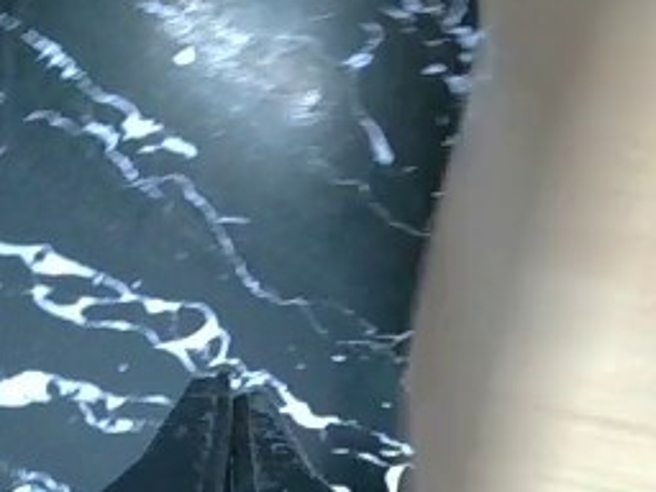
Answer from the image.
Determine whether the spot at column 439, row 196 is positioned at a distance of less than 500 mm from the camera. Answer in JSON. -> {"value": true}
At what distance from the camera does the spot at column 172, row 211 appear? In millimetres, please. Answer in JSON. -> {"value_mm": 362}
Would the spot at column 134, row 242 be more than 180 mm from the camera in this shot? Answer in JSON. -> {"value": true}
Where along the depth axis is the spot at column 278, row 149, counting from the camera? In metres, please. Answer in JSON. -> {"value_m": 0.351}
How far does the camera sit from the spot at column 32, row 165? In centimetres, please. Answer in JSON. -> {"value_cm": 35.2}
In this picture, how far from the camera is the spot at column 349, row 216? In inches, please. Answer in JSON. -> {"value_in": 14.4}
